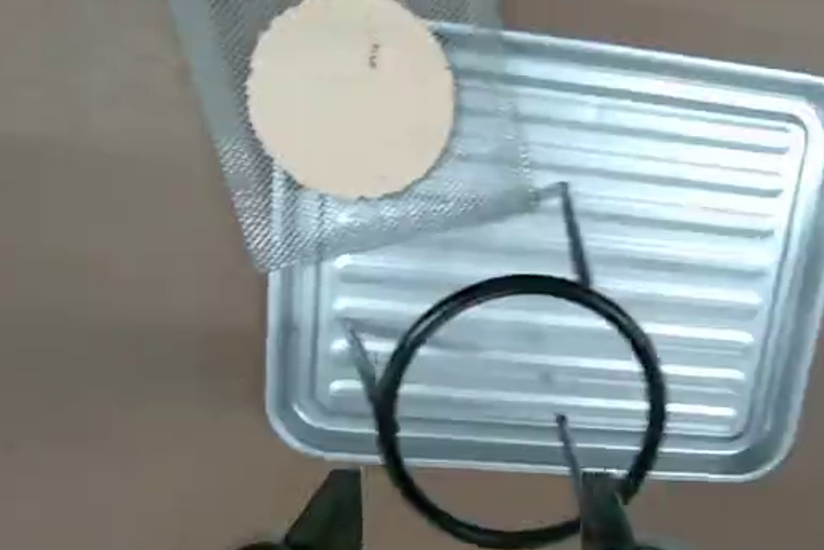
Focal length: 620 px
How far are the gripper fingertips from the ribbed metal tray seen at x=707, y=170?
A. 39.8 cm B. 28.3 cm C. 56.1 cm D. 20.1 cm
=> D
